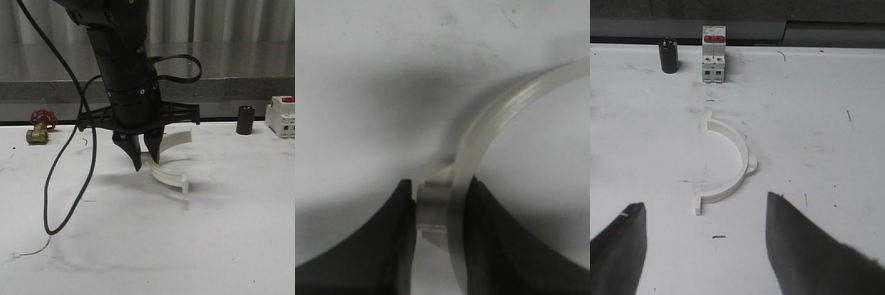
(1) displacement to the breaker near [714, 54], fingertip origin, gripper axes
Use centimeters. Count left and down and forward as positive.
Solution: (-1.3, -3.1, 38.5)
